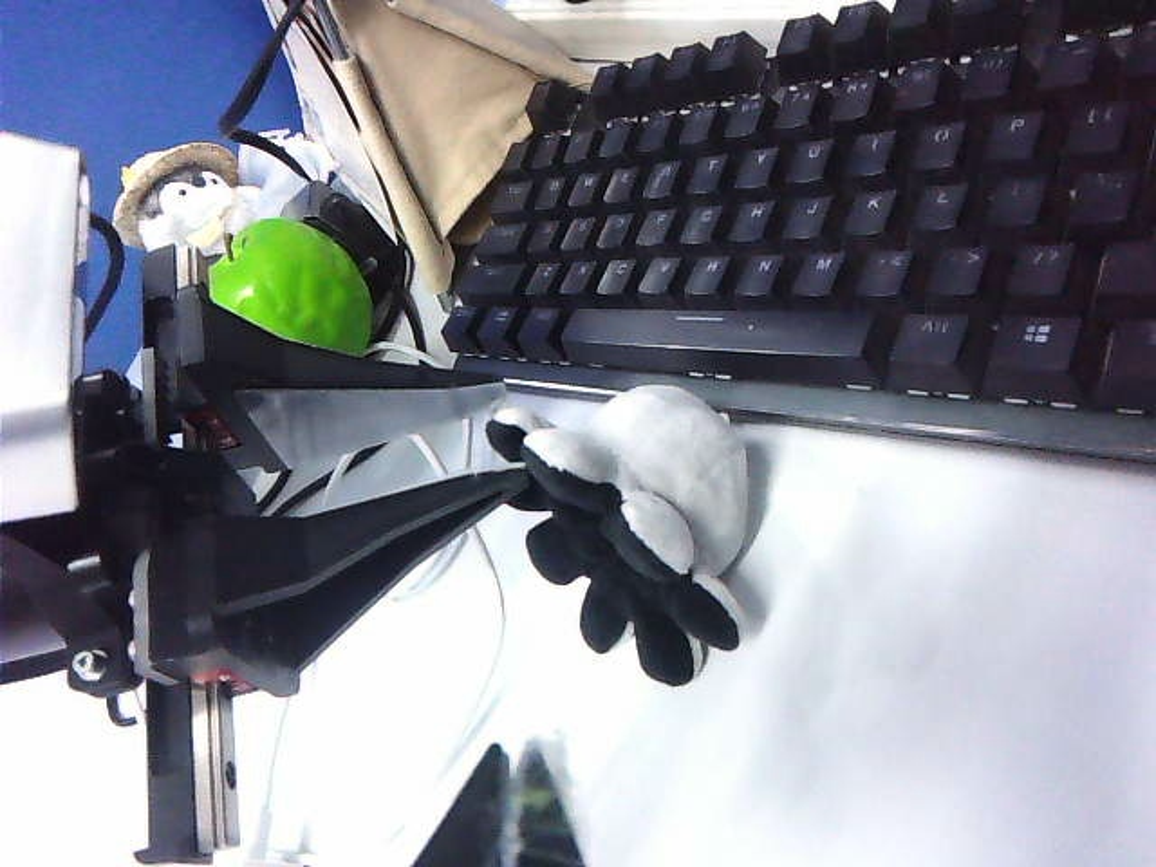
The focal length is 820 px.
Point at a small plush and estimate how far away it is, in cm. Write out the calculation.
Pixel: (640, 488)
Edges: (609, 401), (652, 677)
Span in the image = sqrt((652 - 609)^2 + (677 - 401)^2) = 279 px
Real span: about 8.1 cm
Depth = focal length * real span / span in the image = 820 * 8.1 / 279 = 23.8 cm
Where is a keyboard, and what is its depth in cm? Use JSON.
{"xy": [880, 224], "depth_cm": 22.4}
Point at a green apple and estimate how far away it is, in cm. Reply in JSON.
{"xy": [286, 279], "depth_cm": 36.2}
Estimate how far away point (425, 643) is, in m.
0.310
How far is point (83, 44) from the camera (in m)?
0.435
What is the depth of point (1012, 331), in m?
0.192
